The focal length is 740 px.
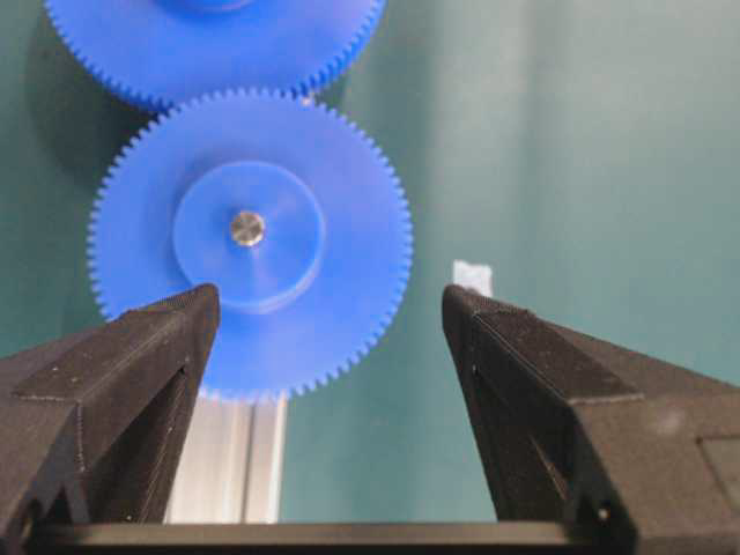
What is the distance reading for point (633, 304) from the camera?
0.343 metres

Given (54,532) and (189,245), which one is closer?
(54,532)

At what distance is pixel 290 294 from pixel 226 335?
0.028 meters

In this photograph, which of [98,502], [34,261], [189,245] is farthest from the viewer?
[34,261]

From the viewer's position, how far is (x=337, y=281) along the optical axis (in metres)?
0.277

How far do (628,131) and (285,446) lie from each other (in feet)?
0.749

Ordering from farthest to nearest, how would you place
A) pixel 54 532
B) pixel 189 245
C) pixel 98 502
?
1. pixel 189 245
2. pixel 98 502
3. pixel 54 532

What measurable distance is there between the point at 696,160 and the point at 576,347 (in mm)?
290

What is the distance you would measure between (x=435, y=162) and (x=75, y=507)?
0.291m

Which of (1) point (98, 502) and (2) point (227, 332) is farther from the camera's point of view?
(2) point (227, 332)

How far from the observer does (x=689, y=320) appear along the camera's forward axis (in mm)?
342

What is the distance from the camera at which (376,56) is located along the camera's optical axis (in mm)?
375

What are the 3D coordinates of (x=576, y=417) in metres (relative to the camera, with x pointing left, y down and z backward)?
(-0.029, 0.019, -0.097)

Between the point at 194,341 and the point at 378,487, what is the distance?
0.196m

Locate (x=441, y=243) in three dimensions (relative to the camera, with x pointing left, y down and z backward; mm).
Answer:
(-40, -14, -349)

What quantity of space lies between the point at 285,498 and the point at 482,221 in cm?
15.6

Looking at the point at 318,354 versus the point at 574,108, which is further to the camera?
the point at 574,108

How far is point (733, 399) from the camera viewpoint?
0.097 metres

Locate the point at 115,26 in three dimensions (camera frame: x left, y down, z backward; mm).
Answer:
(103, -105, -312)

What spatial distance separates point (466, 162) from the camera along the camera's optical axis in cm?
36.1

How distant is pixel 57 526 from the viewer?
0.281ft

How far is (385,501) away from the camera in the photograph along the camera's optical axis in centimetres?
31.6

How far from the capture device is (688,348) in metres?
0.339
